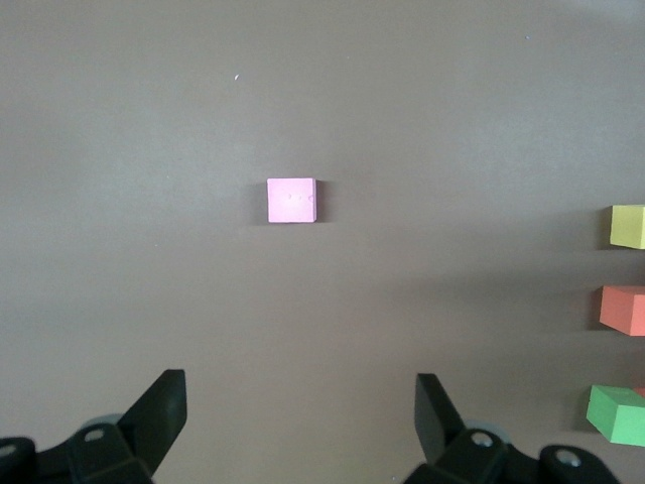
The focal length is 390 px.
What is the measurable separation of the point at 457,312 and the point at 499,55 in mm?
384

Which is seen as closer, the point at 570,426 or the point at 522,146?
the point at 522,146

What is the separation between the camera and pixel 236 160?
588 mm

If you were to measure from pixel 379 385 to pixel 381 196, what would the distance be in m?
0.302

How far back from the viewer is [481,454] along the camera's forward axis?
0.099m

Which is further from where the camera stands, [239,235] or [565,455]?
[239,235]

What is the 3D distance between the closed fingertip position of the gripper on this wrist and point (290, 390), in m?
0.501

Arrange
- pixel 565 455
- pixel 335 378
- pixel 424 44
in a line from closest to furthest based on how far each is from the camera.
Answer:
pixel 565 455, pixel 424 44, pixel 335 378

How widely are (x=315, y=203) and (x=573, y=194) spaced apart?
389mm

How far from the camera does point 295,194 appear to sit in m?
0.535

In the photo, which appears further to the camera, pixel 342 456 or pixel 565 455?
pixel 342 456

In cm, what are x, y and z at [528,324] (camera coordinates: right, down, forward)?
(31.9, 12.3, 61.0)

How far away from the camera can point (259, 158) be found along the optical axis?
0.587 meters

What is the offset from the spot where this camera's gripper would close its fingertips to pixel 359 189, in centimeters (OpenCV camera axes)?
(6.1, -14.8, 42.5)

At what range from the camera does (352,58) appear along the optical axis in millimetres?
566

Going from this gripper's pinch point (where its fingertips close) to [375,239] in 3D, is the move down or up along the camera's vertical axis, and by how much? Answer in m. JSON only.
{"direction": "up", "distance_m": 0.072}

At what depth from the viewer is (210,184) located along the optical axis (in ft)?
1.946

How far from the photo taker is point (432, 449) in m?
0.127

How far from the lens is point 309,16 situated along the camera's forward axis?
0.559 meters

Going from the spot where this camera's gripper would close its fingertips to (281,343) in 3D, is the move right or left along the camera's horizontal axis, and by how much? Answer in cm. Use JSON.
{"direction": "left", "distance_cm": 6.0}

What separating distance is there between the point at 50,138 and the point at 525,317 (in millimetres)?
782

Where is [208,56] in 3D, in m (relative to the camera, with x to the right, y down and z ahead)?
(-0.172, -0.277, 0.570)

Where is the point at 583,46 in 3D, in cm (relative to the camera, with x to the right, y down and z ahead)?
(37.0, -28.7, 55.7)

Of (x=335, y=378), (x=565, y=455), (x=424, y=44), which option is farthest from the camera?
(x=335, y=378)

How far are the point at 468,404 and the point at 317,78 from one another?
1.841ft

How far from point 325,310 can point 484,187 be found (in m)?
0.306

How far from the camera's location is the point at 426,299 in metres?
0.609
